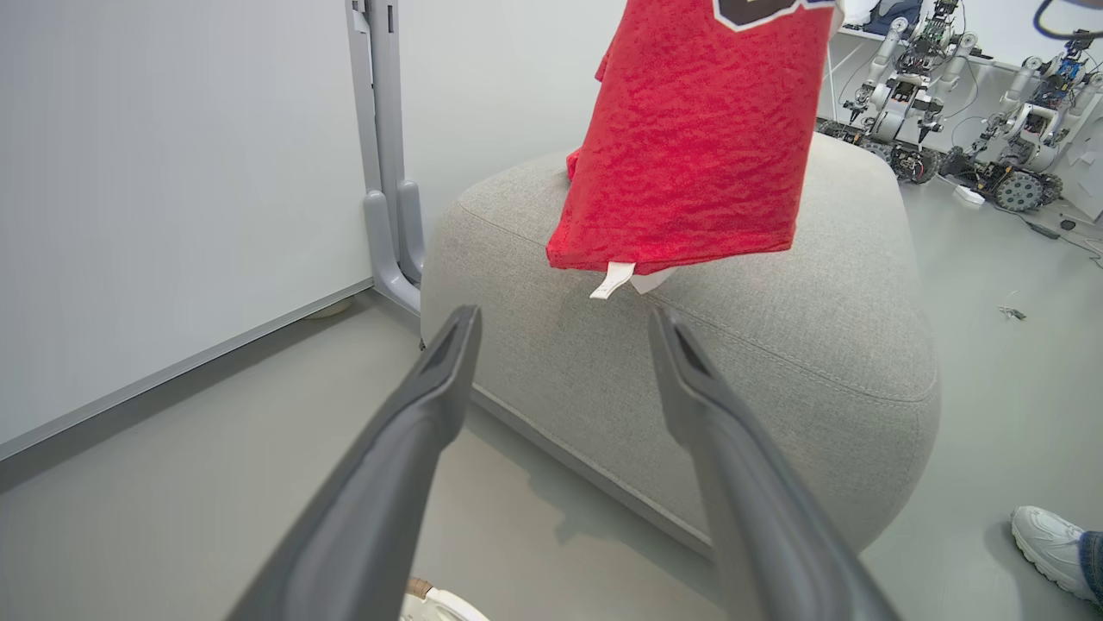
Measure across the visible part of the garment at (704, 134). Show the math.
Actual size: about 12.9 cm
Edges: (593, 115), (806, 153)
Size in the image = sqrt((806 - 593)^2 + (153 - 115)^2) = 216 px
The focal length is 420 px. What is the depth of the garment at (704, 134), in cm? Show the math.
Depth = focal length * actual size / size in the image = 420 * 12.9 / 216 = 25.1 cm
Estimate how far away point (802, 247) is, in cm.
43.3
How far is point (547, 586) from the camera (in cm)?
48.7
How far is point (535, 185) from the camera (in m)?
0.501
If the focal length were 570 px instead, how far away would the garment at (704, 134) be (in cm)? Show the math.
Depth = focal length * actual size / size in the image = 570 * 12.9 / 216 = 34.0 cm
